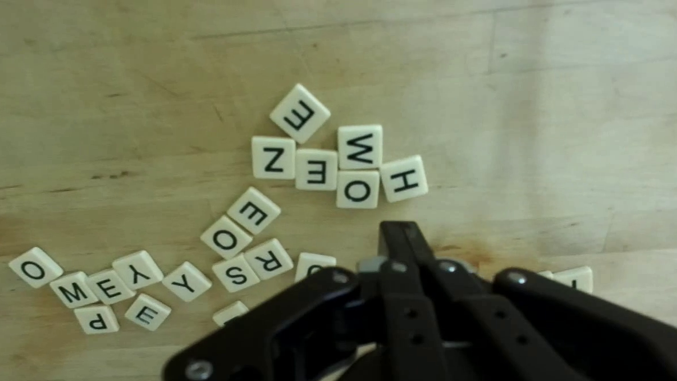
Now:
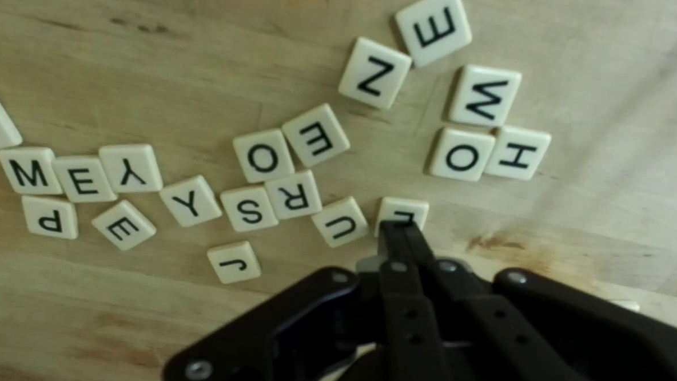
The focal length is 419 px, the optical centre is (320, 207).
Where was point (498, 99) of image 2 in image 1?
[370, 147]
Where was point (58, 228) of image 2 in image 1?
[103, 326]
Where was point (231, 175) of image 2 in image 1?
[209, 255]
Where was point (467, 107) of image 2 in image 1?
[349, 157]
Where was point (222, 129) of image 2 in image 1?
[189, 225]
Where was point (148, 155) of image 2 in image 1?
[144, 258]
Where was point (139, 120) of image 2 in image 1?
[131, 235]
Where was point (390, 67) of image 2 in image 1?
[281, 150]
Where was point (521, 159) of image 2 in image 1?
[409, 182]
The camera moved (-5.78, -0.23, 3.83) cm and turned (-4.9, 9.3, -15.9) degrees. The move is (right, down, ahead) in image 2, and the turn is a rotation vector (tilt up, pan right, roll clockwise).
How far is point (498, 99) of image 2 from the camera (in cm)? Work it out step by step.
Same point in image 1: (370, 147)
Lens distortion: small
With the camera's turn undone = (370, 147) rotated by (4.9, -9.3, 15.9) degrees = (322, 118)
Parallax in x = 322 − 498 = -176 px
Pixels from centre = 322 − 320 = 2 px
Depth = (focal length × move right − pixels from centre × move ahead) / parallax = (419 × (-5.78) − 2 × 3.83) / (-176) = (-2421.82 − 7.66) / (-176) = -2429.48 / (-176) = 13.8 cm
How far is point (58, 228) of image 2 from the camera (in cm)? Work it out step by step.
Same point in image 1: (103, 326)
Lens distortion: small
With the camera's turn undone = (103, 326) rotated by (4.9, -9.3, 15.9) degrees = (-10, 220)
Parallax in x = -10 − 58 = -68 px
Pixels from centre = -10 − 320 = -330 px
Depth = (focal length × move right − pixels from centre × move ahead) / parallax = (419 × (-5.78) − (-330) × 3.83) / (-68) = (-2421.82 − (-1263.9)) / (-68) = -1157.92 / (-68) = 17.0 cm
